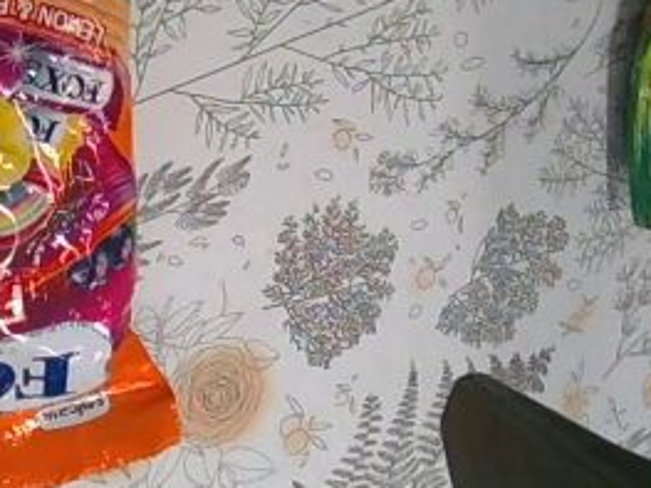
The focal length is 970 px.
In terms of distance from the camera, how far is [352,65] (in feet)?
1.121

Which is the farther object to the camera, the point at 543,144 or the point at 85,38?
the point at 543,144

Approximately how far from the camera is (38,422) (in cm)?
29.0

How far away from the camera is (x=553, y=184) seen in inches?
16.47

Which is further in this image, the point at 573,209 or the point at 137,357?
the point at 573,209

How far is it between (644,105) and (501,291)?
0.305 ft

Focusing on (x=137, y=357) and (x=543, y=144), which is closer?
(x=137, y=357)

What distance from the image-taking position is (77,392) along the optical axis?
0.284 meters

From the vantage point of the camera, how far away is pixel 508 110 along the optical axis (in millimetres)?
392

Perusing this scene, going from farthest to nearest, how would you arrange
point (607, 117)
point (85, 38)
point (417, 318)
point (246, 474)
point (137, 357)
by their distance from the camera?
1. point (607, 117)
2. point (417, 318)
3. point (246, 474)
4. point (137, 357)
5. point (85, 38)

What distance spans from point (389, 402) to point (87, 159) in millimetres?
182

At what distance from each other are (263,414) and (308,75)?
0.123m

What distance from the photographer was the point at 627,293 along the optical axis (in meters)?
0.467

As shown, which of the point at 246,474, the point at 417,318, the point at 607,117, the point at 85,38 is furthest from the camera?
the point at 607,117

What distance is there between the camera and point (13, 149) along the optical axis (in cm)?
24.3

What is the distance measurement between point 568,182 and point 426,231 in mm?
78

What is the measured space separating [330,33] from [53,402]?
154 mm

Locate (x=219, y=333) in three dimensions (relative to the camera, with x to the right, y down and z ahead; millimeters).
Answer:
(-37, 31, 333)

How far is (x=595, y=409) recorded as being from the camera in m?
0.474

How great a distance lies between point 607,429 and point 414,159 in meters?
0.194

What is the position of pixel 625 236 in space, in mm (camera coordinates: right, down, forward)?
(132, -3, 455)

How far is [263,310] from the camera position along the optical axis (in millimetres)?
343

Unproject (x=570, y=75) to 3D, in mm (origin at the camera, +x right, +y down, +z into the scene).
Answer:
(97, -68, 409)
